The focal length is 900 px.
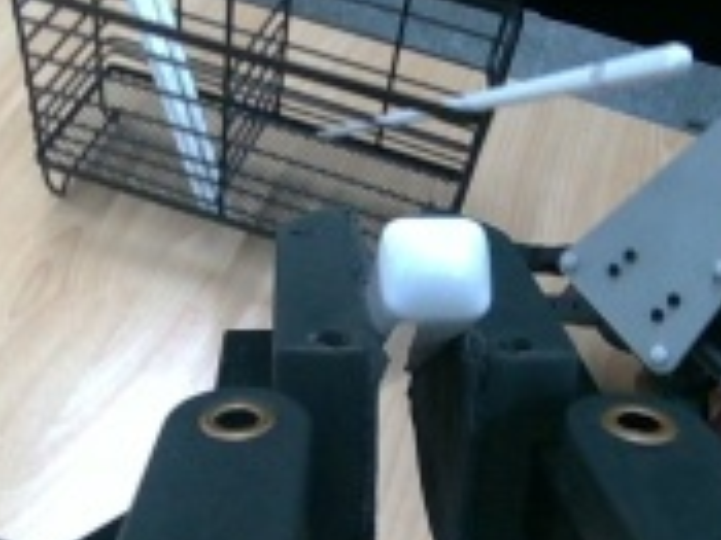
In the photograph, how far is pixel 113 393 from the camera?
38.8 centimetres

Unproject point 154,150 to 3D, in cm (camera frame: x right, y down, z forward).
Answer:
(-11.2, -6.4, 48.3)

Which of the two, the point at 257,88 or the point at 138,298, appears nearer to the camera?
the point at 138,298

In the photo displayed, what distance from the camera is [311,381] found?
0.084m

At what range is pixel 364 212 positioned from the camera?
46.9 centimetres

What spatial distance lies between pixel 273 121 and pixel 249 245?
0.070 m

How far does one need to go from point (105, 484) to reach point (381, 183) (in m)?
0.217

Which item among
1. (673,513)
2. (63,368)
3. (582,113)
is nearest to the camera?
(673,513)

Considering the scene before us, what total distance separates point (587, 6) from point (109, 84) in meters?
1.076

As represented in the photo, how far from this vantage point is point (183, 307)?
424mm

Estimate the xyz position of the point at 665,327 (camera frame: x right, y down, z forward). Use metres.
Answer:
(0.100, 0.019, 0.298)

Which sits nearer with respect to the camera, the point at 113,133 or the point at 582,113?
the point at 113,133

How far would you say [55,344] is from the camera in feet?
1.315

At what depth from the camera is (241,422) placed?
0.253 ft

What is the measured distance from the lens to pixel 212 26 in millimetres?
564

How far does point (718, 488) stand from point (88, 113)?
1.558 ft

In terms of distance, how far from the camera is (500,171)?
0.512m

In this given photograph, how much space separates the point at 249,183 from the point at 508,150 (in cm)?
15.5

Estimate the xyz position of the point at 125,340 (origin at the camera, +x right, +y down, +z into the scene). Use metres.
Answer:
(-0.108, 0.032, 0.407)

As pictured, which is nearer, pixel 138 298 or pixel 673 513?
pixel 673 513

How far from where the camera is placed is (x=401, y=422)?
0.398 meters

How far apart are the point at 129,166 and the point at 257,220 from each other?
0.077m

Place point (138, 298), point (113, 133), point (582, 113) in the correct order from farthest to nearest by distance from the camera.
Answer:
point (582, 113)
point (113, 133)
point (138, 298)
